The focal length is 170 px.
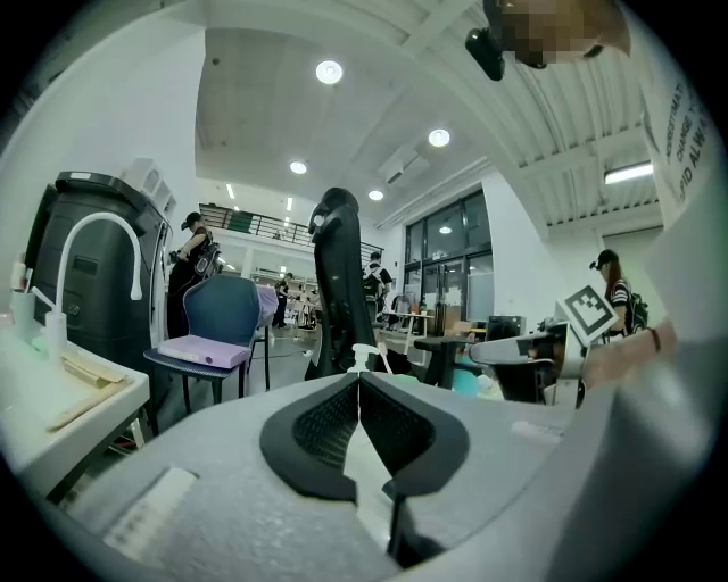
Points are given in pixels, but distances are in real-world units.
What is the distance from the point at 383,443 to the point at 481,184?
5.810m

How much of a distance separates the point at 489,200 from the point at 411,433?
5186mm

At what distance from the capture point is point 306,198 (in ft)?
19.988

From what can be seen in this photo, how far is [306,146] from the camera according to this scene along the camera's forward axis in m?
4.044

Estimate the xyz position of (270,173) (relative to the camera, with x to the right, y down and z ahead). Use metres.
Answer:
(-3.028, -3.936, 4.787)

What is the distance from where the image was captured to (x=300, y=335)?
3373mm

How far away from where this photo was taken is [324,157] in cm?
446.7

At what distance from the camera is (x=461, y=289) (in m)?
4.347

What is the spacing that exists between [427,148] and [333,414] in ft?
18.725

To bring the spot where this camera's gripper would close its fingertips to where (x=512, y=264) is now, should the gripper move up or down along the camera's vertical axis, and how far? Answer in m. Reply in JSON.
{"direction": "up", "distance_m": 0.575}

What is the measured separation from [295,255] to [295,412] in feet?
20.286

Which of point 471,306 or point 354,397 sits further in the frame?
point 471,306

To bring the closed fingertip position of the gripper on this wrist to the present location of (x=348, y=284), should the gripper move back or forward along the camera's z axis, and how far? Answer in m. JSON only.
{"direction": "forward", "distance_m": 0.364}

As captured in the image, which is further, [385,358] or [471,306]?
[471,306]

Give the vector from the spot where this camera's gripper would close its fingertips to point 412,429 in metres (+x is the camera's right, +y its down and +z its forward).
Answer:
(0.015, 0.008, -0.049)

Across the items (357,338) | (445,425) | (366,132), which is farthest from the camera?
(366,132)

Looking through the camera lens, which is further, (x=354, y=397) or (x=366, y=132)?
(x=366, y=132)

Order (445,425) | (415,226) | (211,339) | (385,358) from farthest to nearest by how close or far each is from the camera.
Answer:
(415,226)
(211,339)
(385,358)
(445,425)

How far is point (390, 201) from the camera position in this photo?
616.7 cm

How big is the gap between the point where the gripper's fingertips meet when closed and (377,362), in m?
0.410

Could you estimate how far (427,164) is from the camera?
4248 millimetres

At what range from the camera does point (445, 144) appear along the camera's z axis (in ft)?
11.612

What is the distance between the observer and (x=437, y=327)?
15.430 ft

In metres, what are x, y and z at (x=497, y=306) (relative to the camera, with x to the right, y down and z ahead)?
(2.884, 0.356, 3.035)

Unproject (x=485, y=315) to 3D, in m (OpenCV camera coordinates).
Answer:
(3.063, 0.640, 3.646)

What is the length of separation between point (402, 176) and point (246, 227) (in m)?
5.434

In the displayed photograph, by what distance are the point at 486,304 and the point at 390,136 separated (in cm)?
501.7
